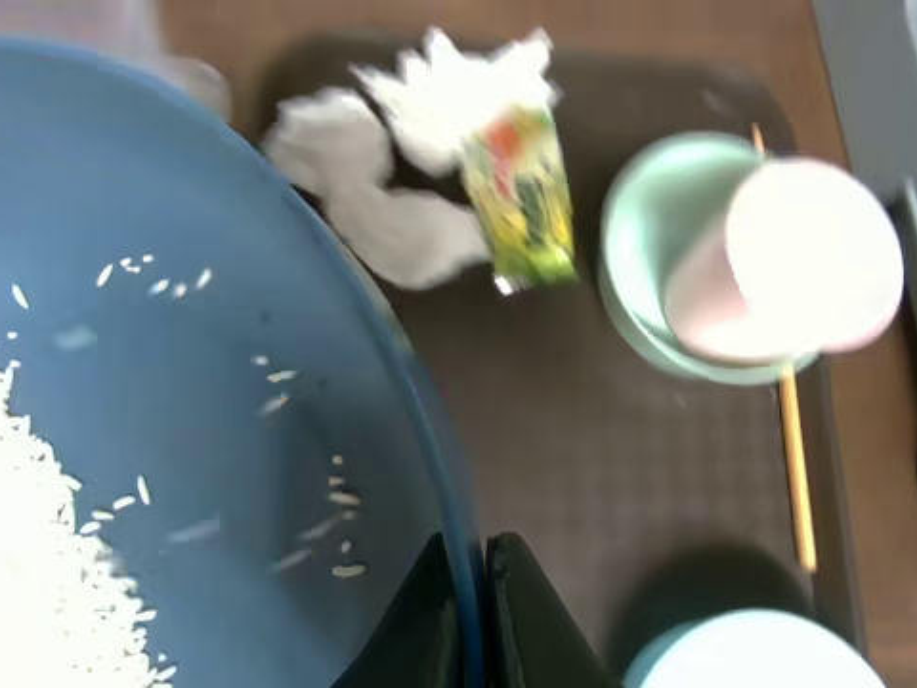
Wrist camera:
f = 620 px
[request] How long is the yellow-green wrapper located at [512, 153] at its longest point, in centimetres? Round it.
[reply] 9
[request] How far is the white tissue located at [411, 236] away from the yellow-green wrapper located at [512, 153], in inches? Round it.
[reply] 3
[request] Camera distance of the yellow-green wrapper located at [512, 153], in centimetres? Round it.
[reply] 33
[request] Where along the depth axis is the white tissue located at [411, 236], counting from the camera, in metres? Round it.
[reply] 0.30
